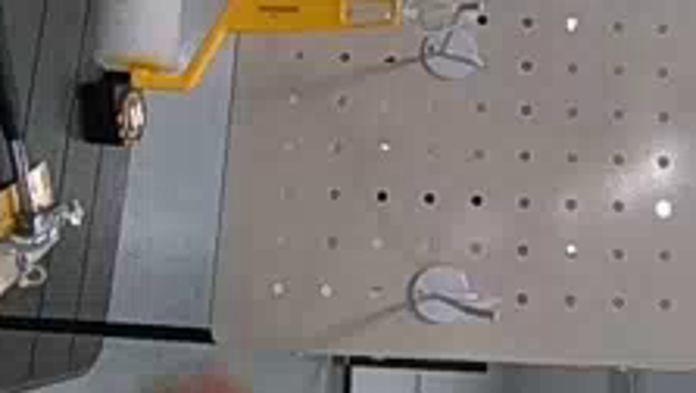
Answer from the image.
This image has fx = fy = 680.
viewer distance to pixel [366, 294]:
0.407 m
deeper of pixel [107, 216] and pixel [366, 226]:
pixel [107, 216]
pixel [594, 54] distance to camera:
0.409 m
